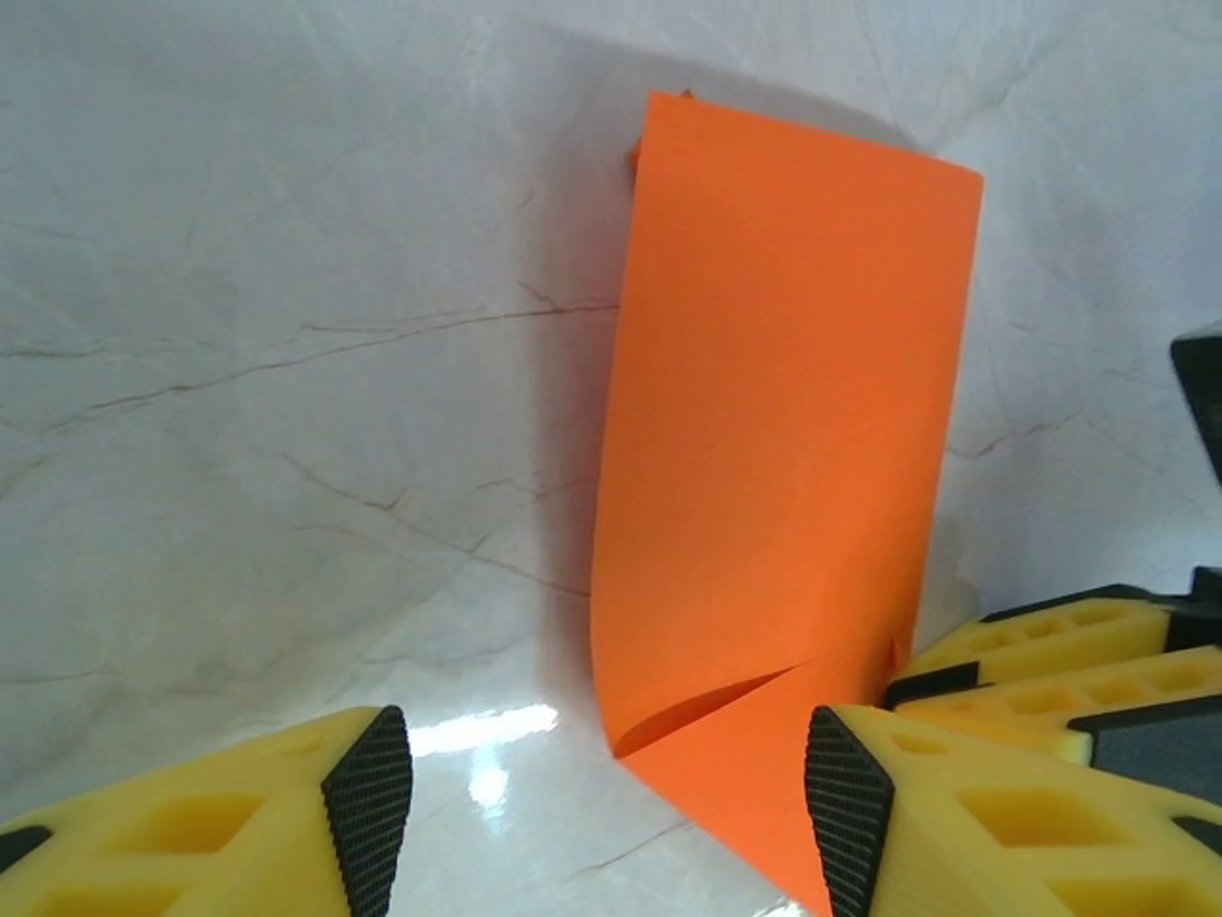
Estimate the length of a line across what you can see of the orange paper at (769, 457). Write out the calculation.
Real size ≈ 13.7 cm
Edge pixels: (715, 833), (817, 129)
Size in pixels = √((817 − 715)² + (833 − 129)²) = 711 px
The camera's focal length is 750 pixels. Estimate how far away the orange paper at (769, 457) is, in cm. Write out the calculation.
Depth = focal length × real size ÷ size in pixels = 750 × 13.7 ÷ 711 = 14.5 cm
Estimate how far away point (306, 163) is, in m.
0.095
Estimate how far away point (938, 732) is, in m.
0.080
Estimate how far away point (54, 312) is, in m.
0.083
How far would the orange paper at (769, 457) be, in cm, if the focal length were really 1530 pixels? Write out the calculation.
Depth = focal length × real size ÷ size in pixels = 1530 × 13.7 ÷ 711 = 29.5 cm
